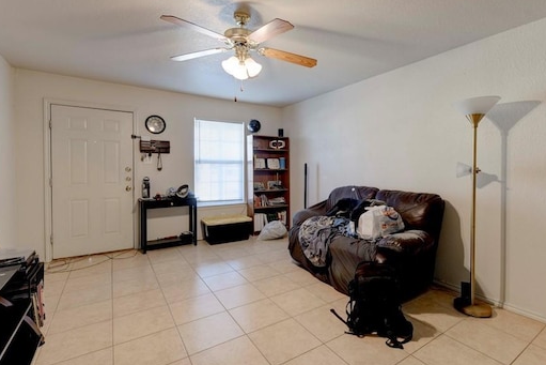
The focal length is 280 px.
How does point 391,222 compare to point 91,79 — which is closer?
point 391,222

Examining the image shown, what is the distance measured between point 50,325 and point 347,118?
3.89 m

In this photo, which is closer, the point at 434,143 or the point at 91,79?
the point at 434,143

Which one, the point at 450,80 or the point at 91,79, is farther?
the point at 91,79

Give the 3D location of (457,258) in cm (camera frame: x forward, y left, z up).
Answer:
(272, -188, -77)

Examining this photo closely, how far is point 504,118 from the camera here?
2322mm

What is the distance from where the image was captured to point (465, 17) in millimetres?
2105

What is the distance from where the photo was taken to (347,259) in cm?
262

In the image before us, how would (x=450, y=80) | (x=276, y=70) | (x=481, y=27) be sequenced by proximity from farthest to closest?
(x=276, y=70) > (x=450, y=80) > (x=481, y=27)

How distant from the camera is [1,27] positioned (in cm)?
253

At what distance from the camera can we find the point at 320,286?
293 cm

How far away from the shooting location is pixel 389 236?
2.54 meters

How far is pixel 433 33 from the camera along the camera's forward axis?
2.38m

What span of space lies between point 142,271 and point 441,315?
3198 mm

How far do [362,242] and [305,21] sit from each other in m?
1.99

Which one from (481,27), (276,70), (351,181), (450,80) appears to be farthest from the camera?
(351,181)

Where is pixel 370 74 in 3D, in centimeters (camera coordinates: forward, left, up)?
(349, -127, 139)

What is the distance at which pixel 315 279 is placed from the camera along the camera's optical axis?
309 cm

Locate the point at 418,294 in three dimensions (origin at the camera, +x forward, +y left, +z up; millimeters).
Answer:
(2679, -1438, -1101)

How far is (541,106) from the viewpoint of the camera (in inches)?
82.8

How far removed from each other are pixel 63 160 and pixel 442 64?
15.7 feet

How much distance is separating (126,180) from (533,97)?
485 cm

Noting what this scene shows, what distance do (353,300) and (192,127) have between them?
12.1 ft
